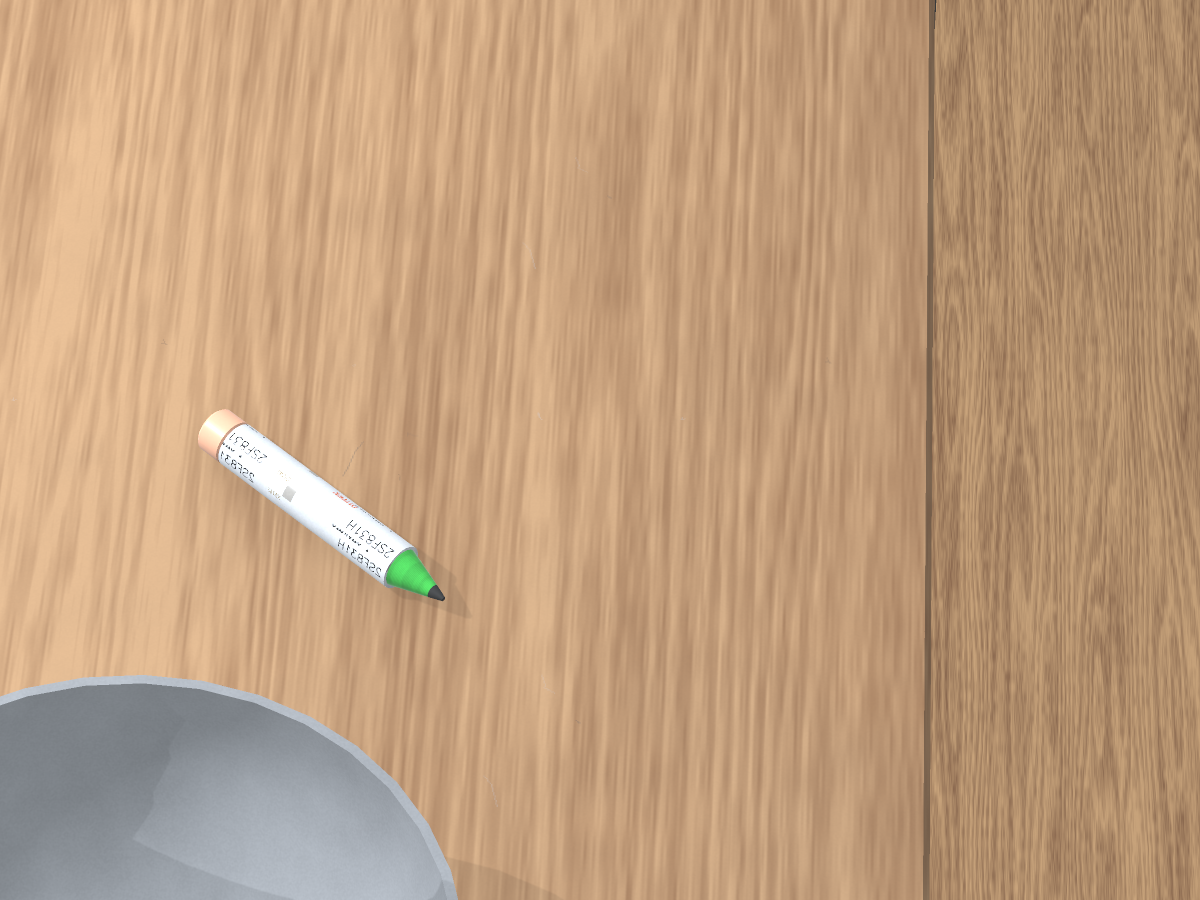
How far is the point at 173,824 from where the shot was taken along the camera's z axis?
1492mm

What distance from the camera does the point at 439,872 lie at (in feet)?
4.690

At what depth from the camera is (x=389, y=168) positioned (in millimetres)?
1685

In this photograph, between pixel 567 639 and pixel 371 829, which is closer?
pixel 371 829

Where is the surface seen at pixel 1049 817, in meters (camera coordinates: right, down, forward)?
(0.213, 0.174, 2.422)

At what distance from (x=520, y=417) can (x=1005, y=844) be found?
0.847 meters

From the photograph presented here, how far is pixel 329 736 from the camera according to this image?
1459 millimetres

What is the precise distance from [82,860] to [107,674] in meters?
0.082

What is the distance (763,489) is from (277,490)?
0.152 m

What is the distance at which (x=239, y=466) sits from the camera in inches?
62.70

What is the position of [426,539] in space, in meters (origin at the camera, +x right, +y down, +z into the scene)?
(-0.054, 0.028, 1.587)

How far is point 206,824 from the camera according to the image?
1490 mm

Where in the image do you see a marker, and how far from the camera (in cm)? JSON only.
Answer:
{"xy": [315, 504], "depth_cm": 157.8}

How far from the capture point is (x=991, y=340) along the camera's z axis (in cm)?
260.9

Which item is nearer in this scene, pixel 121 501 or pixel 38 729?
pixel 38 729

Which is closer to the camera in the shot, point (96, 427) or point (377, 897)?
point (377, 897)

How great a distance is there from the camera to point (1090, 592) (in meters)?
2.506

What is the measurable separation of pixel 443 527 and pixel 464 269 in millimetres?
106
